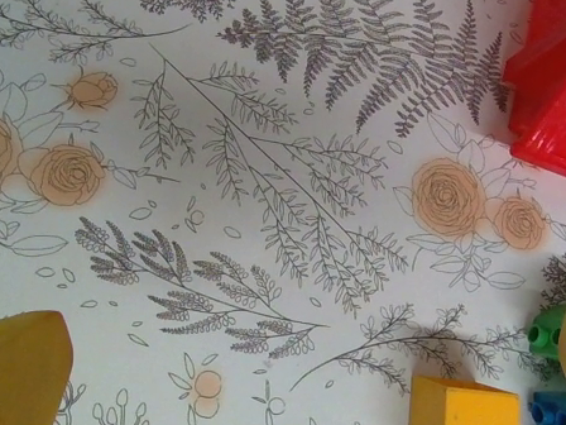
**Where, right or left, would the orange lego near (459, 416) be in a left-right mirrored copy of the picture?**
left

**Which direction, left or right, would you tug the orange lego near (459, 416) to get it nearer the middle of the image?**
left

